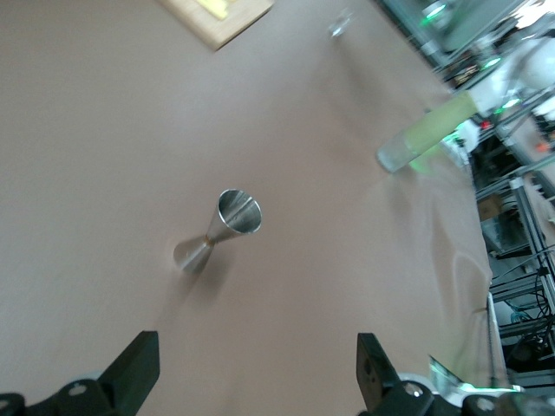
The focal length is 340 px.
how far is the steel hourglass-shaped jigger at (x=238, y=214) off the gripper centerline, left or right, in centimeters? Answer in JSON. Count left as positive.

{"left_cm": 3.2}

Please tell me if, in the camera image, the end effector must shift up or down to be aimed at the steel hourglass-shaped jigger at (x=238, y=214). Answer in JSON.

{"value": "up"}

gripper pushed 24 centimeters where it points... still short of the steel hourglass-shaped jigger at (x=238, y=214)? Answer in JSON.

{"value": false}

